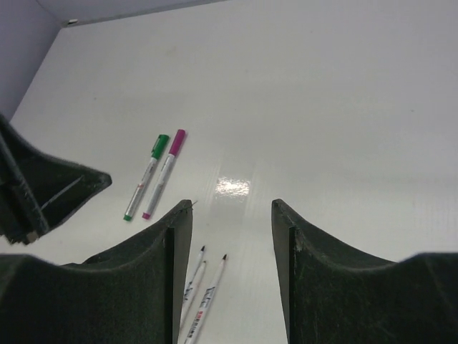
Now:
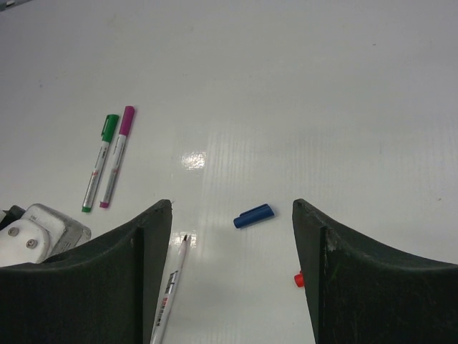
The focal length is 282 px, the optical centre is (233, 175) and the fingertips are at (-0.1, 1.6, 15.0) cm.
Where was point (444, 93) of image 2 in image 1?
out of view
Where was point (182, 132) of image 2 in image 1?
[230, 161]
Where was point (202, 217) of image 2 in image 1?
[242, 240]
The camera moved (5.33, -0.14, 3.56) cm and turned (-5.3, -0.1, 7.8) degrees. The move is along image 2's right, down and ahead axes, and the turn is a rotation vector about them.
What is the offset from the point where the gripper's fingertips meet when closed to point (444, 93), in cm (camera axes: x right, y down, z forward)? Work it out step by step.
Match in image 1: out of view, so can't triangulate
Estimated depth ≈ 24.7 cm
Right of the camera ≈ 18.7 cm
Down from the camera ≈ -7.3 cm
From the fingertips = (right, down, depth) - fingertips = (18.7, -7.3, 24.7) - (-0.1, 1.6, 15.0) = (18.8, -8.9, 9.7) cm
Between the fingers? no
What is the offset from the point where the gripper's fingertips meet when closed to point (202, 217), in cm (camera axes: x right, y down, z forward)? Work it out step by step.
Match in image 1: (242, 240)
Lens distortion: small
Without the rotation = (242, 240) rotated by (5.3, 0.1, -7.8) degrees = (249, 211)
Parallax in x = 249 - 202 = 47 px
Pixels from centre = 249 - 233 = 16 px
Depth = (focal length · move right - pixels from centre · move ahead) / parallax = (282 · 5.33 - 16 · 3.56) / 47 = (1503.06 - 56.96) / 47 = 1446.1 / 47 = 30.8 cm
Right of the camera = (x - centre x) · depth / focal length = (202 - 233) · 30.8 / 282 = -3.4 cm
Down from the camera = (y - centre y) · depth / focal length = (217 - 175) · 30.8 / 282 = 4.6 cm
From the fingertips = (right, down, depth) - fingertips = (-3.4, 4.6, 30.8) - (-0.1, 1.6, 15.0) = (-3.3, 3.0, 15.8) cm
Between the fingers? no
